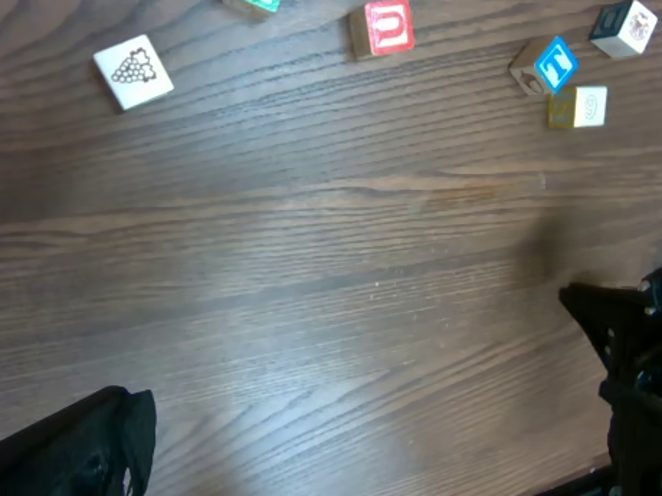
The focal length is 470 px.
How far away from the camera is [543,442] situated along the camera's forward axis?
1.573 feet

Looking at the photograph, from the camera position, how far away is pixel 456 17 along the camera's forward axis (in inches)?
13.08

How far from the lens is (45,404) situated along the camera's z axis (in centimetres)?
31.8

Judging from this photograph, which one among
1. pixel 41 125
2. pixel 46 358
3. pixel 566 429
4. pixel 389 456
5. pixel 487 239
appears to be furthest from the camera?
pixel 566 429

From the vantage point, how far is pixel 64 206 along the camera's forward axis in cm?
29.1

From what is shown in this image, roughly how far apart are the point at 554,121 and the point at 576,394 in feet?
0.956

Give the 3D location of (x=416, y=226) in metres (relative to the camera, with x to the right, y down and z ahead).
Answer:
(0.068, -0.017, 0.366)

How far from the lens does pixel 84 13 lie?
269 mm

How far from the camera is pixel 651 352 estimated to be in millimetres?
300

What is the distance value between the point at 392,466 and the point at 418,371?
9.6 cm

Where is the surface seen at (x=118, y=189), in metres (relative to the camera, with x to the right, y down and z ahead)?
(-0.130, -0.036, 0.298)

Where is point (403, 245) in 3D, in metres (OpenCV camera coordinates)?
(0.058, -0.002, 0.368)

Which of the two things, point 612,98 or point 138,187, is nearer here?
point 138,187

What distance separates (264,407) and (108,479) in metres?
0.292

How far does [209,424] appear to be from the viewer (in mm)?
358

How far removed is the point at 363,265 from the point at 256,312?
87 mm

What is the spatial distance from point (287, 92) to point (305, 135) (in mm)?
30

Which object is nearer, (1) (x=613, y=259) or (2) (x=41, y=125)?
(2) (x=41, y=125)

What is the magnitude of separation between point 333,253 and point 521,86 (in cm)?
19.9

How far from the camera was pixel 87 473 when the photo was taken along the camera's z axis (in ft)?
0.275

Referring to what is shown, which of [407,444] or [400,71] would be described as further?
[407,444]

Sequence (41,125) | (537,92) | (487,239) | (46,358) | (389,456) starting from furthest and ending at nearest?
(389,456), (487,239), (537,92), (46,358), (41,125)

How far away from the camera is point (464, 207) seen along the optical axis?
0.375 meters
